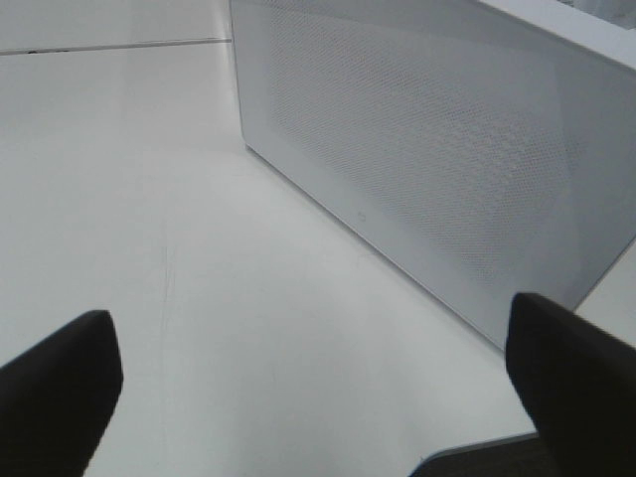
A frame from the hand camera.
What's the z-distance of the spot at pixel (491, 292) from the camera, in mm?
About 365 mm from the camera.
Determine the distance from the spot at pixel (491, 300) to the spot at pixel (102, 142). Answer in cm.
It comes to 43.6 cm.
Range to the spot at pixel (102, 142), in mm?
Approximately 550 mm.
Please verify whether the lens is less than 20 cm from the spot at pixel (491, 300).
No
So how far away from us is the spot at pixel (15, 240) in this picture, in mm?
Roughly 457 mm from the viewpoint.
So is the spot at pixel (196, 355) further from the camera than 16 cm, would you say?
Yes
